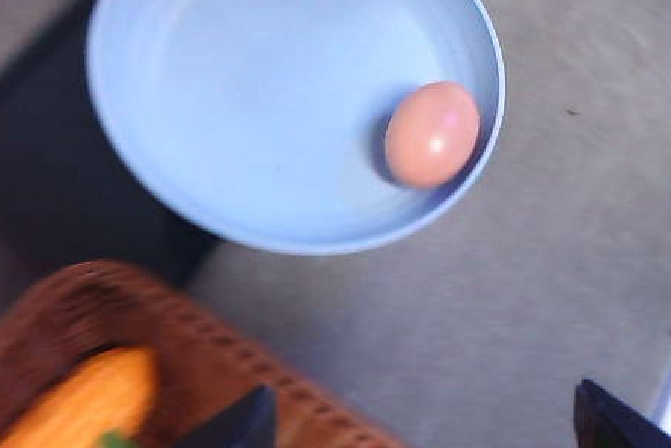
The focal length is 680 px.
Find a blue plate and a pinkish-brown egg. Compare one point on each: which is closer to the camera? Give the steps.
Blue plate: at (257, 52), depth: about 36.5 cm
Pinkish-brown egg: at (435, 124), depth: about 32.8 cm
Comparison: 32.8 < 36.5
Closer to the camera: pinkish-brown egg
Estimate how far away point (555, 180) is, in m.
0.46
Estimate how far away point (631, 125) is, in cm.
48.7
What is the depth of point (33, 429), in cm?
30.1
